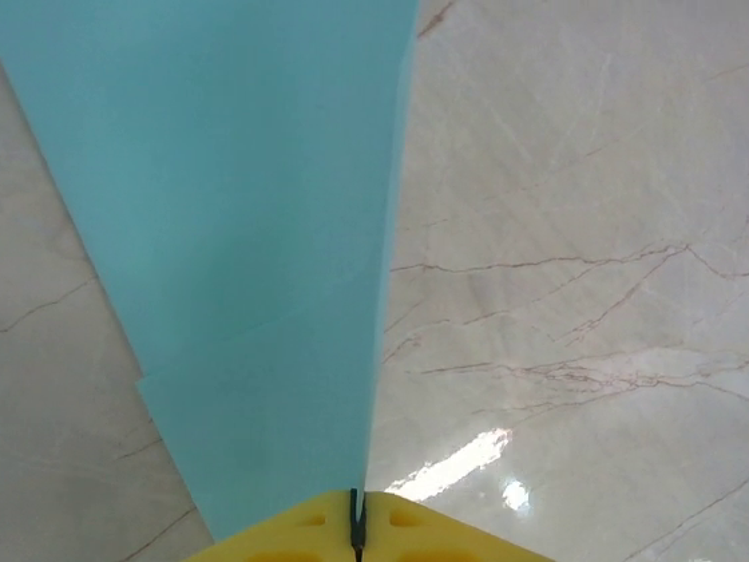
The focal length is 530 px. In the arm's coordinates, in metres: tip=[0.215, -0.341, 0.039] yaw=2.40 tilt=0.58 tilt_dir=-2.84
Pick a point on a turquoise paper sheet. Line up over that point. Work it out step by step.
Turquoise paper sheet: at (221, 137)
Going straight down, the gripper lands at: (326, 489)
Gap right in the image ~ -0.022 m
Gap up in the image ~ 0.074 m
Image right, in the arm's axes = (cos(yaw), sin(yaw)) = (cos(2.40), sin(2.40)) = (-0.737, 0.675)
Image up, in the arm's axes = (-sin(yaw), cos(yaw)) = (-0.675, -0.737)
Move = gap right * image right + gap up * image up = -0.022 * (-0.737, 0.675) + 0.074 * (-0.675, -0.737) = (-0.034, -0.069) m
Target = tip + move = (0.215, -0.341) + (-0.034, -0.069) = (0.181, -0.410) m
Length of the move = sqrt((-0.034)**2 + (-0.069)**2) = 0.077 m
Lined up before the move (within 0.02 m)? 0.077 >= 0.02, so no
